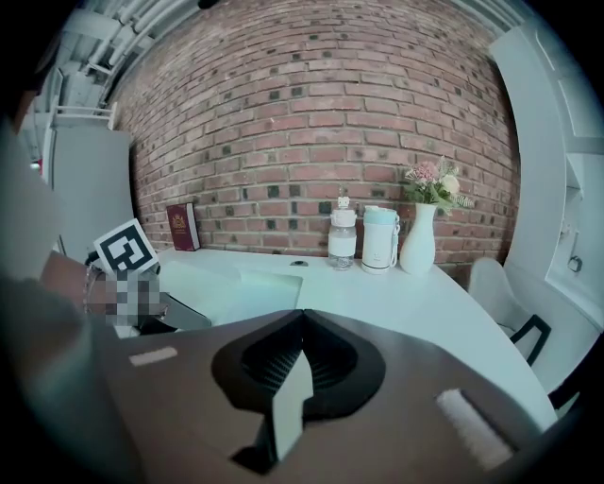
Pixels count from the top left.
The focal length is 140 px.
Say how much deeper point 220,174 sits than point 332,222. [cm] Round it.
10 centimetres

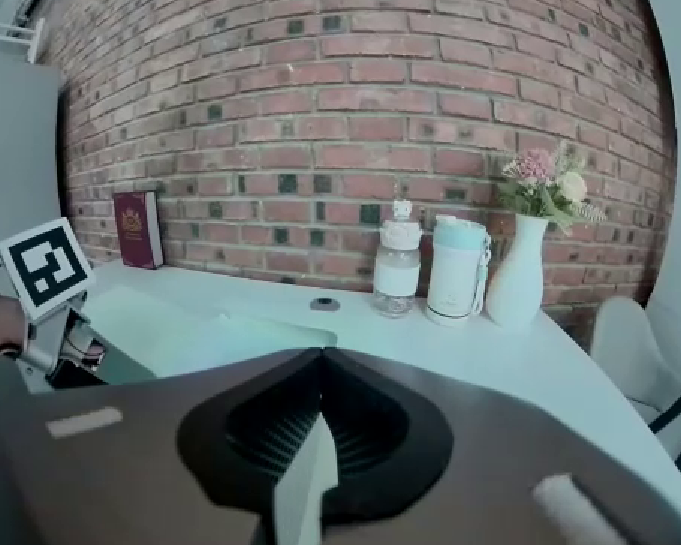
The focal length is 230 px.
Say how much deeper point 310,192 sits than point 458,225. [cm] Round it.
12 centimetres

